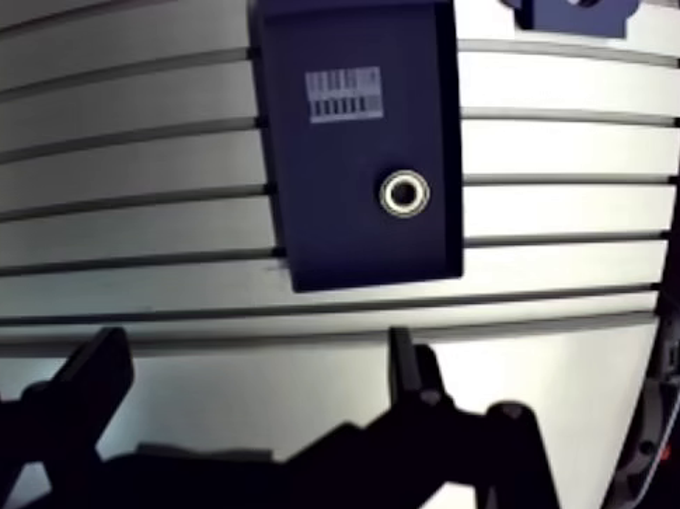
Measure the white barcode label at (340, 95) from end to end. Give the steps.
Actual span ~ 5.1 cm
Edges: (308, 98), (382, 92)
Span in the image = sqrt((382 - 308)**2 + (98 - 92)**2) = 74 px
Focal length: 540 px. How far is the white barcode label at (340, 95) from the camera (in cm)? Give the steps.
Distance = focal length * actual span / span in the image = 540 * 5.1 / 74 = 37.2 cm
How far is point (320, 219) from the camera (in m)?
0.390
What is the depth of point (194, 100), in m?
0.355
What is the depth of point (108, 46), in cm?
33.3
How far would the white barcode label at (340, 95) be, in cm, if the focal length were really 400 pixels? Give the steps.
Distance = focal length * actual span / span in the image = 400 * 5.1 / 74 = 27.6 cm
